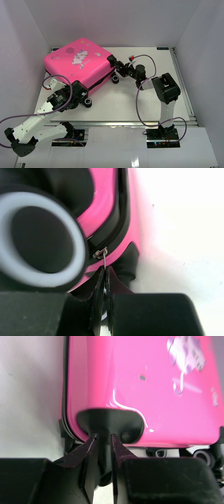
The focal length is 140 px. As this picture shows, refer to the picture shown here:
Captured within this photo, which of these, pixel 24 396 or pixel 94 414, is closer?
pixel 94 414

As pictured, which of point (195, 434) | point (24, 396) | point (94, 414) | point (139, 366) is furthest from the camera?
point (24, 396)

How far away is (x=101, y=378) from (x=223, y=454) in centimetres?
36.1

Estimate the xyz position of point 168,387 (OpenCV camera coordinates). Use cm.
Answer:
(10.6, -6.2, 24.7)

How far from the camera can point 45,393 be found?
34.0cm

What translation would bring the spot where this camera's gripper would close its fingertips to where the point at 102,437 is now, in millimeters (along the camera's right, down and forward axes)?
(-3, 4, 29)

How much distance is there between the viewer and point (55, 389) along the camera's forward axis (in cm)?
35.3

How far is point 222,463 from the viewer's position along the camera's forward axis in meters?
0.344

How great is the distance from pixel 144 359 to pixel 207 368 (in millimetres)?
210

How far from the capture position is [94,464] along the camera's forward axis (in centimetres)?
10.3

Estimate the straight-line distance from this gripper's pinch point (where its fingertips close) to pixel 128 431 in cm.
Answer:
6.1

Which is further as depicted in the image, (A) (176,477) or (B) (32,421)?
(B) (32,421)

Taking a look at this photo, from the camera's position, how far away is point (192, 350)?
299 millimetres

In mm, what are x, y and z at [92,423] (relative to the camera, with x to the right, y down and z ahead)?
(-22, 4, 183)

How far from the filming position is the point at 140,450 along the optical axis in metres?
0.449

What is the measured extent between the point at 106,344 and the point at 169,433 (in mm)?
177

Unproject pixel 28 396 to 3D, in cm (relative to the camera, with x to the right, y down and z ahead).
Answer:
(-19.0, -5.8, 31.9)

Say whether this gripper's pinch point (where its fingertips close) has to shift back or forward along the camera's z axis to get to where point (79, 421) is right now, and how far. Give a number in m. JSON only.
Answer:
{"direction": "forward", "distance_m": 0.048}

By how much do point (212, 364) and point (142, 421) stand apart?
0.290 metres

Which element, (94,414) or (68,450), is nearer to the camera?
(94,414)

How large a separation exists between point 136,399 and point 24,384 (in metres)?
0.268

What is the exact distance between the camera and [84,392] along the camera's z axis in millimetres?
194

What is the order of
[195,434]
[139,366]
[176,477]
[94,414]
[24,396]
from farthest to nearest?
[24,396] > [195,434] > [139,366] > [94,414] > [176,477]

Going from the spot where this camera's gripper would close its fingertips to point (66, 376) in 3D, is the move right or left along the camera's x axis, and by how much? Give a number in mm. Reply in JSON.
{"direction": "left", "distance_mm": 65}

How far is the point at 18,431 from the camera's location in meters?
0.303

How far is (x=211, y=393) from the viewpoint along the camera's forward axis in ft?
1.058

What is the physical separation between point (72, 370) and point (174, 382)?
18.4 centimetres
